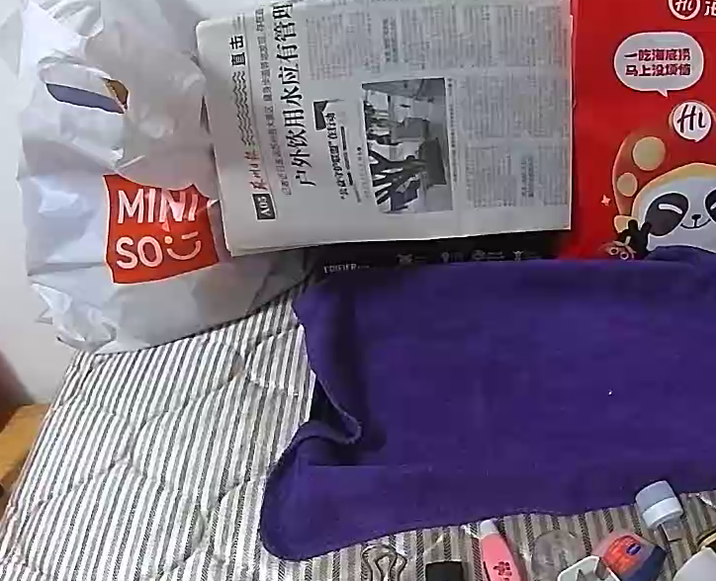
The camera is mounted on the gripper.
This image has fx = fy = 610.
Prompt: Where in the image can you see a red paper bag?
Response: column 698, row 115

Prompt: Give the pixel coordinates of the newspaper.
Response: column 392, row 115

